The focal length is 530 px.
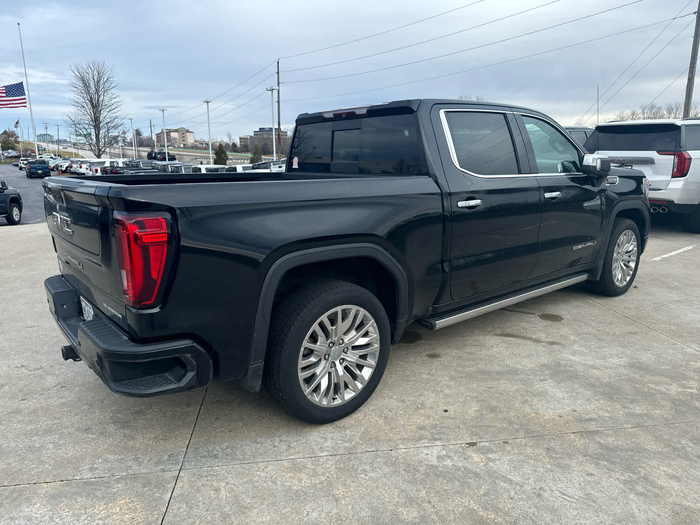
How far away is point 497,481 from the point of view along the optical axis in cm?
259

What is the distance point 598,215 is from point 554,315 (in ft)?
3.37

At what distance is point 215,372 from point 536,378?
2275 millimetres

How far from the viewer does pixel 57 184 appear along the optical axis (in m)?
3.09

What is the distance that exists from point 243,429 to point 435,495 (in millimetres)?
1195

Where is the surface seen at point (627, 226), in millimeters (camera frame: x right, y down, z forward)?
(2860, -372, 5438)

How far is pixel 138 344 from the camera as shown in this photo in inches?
96.5

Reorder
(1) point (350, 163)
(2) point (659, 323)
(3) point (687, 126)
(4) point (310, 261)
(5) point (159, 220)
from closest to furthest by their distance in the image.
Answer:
(5) point (159, 220) < (4) point (310, 261) < (1) point (350, 163) < (2) point (659, 323) < (3) point (687, 126)

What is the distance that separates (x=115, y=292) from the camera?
99.7 inches

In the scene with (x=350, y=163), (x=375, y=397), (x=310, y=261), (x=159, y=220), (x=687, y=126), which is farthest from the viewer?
(x=687, y=126)

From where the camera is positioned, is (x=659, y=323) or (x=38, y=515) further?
(x=659, y=323)

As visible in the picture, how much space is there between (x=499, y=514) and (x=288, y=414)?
1.38 m

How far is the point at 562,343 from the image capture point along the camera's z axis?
14.4 feet

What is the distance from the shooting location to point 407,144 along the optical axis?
11.9ft

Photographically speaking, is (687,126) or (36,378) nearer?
(36,378)

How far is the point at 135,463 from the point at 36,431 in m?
0.76

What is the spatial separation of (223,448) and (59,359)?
1.96 m

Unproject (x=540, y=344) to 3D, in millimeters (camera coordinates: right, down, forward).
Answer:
(1581, 681, 4379)

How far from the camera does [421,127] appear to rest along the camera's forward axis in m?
3.52

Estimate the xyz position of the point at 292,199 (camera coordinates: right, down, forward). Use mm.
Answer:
(-303, -330, 2758)

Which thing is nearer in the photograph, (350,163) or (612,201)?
(350,163)

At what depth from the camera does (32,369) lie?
153 inches

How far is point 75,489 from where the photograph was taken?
254 centimetres
